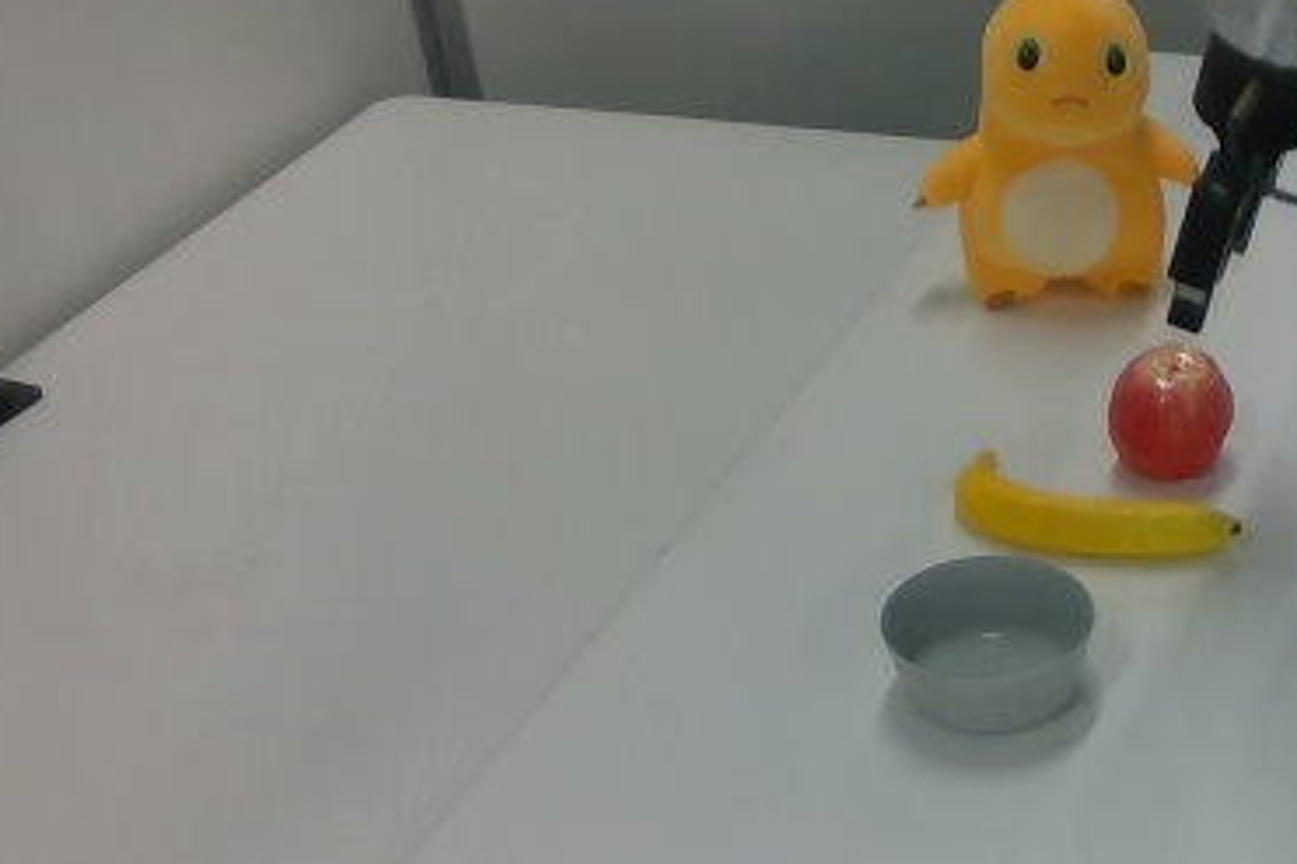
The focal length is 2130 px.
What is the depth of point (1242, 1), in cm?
109.4
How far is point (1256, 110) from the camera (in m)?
1.13
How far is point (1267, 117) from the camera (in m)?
1.13
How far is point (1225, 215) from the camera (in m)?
1.14
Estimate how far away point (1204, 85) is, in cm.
115.1
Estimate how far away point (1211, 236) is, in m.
1.15
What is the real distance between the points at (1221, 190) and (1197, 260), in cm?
5.0
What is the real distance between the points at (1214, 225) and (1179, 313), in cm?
7.2
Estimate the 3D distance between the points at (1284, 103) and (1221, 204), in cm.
6.1
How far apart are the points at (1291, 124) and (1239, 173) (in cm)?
4.0
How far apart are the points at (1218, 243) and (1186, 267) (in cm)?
2.5
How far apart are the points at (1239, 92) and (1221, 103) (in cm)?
1.4
